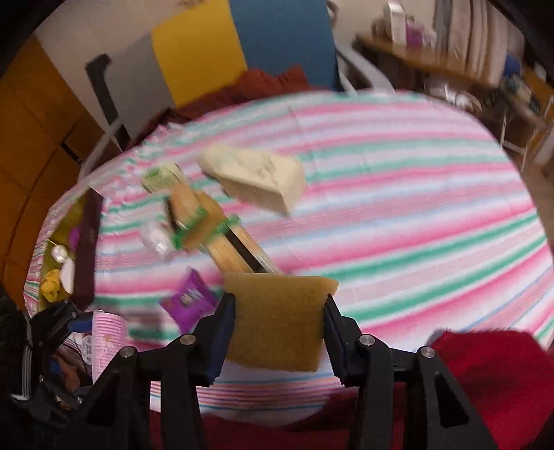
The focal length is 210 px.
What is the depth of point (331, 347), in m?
0.081
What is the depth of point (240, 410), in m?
0.164
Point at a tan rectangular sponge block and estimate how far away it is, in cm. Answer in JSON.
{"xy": [277, 333], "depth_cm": 10.1}
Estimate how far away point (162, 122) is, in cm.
59.6
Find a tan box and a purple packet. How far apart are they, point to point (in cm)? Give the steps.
Tan box: pixel (268, 180), depth ~ 22.3 cm
Purple packet: pixel (193, 300), depth ~ 20.8 cm
Difference across the image ~ 15.0 cm
Depth difference = 22.3 - 20.8 = 1.5 cm
Total distance = sqrt(difference across the image**2 + depth difference**2) = sqrt(15.0**2 + 1.5**2) = 15.1 cm
